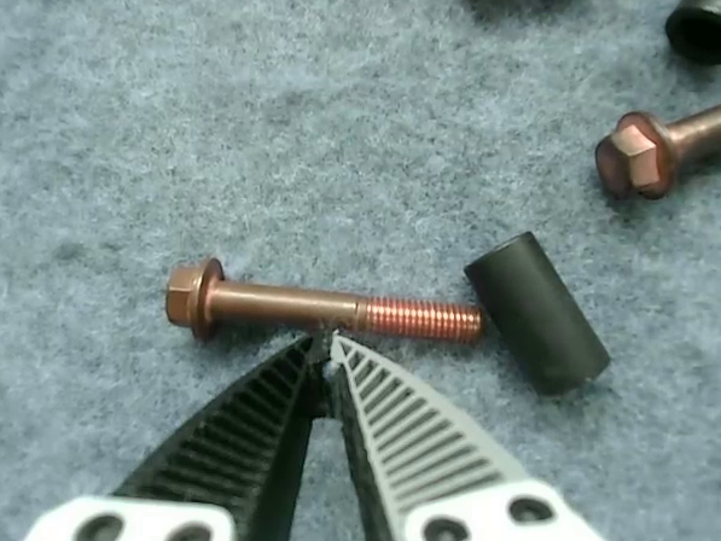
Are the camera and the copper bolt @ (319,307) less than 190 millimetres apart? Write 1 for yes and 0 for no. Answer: 1
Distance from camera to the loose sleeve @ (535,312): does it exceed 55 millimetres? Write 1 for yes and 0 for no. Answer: 1
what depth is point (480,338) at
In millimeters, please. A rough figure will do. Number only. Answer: 133
